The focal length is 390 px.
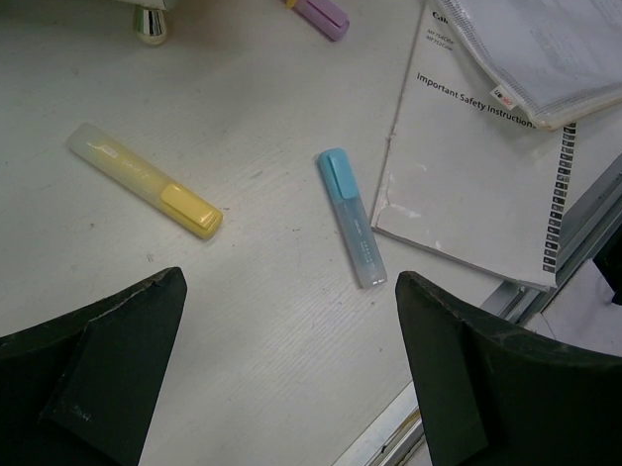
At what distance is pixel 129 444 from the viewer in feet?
0.342

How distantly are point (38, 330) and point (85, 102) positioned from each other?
252 millimetres

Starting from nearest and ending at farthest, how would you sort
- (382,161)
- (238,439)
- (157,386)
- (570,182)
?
(157,386) → (238,439) → (382,161) → (570,182)

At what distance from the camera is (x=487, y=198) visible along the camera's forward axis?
0.364 m

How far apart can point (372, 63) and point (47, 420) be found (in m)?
0.369

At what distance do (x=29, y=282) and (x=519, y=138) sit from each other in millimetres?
434

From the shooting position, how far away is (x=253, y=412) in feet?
0.900

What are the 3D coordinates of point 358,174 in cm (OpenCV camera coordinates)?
(4.1, -5.0, 33.8)

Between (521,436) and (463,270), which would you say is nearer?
(521,436)

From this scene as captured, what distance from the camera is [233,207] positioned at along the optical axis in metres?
0.299

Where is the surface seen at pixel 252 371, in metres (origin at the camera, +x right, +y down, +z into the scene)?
(-0.043, 0.100, 0.280)

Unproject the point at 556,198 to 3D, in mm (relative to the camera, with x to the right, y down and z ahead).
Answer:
(236, -33, 377)

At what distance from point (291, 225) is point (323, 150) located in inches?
2.84

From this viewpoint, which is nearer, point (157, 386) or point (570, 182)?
point (157, 386)

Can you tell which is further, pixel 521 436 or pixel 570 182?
pixel 570 182

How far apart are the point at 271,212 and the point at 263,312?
0.255 feet

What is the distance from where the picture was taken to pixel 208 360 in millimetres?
272

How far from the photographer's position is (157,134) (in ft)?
0.960

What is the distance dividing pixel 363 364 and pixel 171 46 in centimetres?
29.7

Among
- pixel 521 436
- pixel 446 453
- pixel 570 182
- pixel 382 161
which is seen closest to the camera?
pixel 521 436

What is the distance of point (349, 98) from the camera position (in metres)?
0.350

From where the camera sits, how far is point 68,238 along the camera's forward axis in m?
0.260

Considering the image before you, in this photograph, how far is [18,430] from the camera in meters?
0.065
